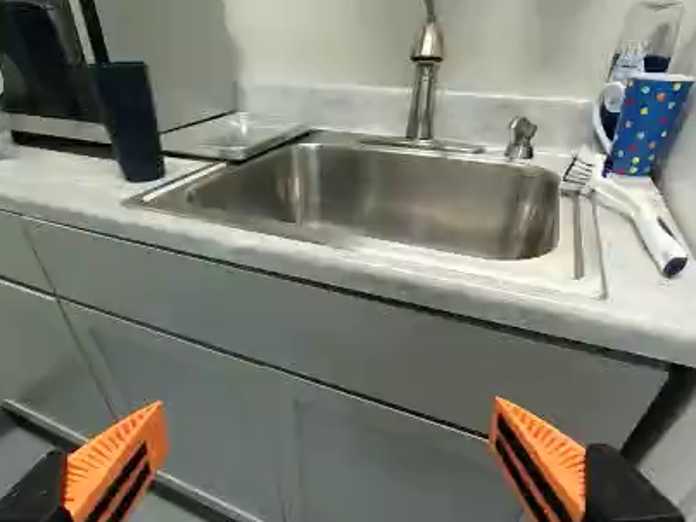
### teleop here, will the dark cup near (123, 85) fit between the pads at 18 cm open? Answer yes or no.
Yes.

